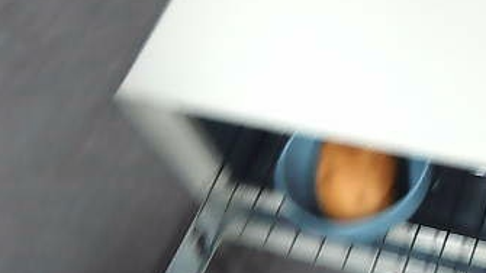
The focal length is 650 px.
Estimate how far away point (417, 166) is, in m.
0.47
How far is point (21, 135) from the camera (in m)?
0.74
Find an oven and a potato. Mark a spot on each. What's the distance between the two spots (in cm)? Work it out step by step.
Oven: at (431, 42), depth ≈ 42.4 cm
Potato: at (356, 182), depth ≈ 46.8 cm
Offset across the image ≈ 10.1 cm
Depth offset = 46.8 − 42.4 = 4.4 cm
Total distance = √(offset across the image² + depth offset²) = √(10.1² + 4.4²) = 11.0 cm
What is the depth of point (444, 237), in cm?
53.1
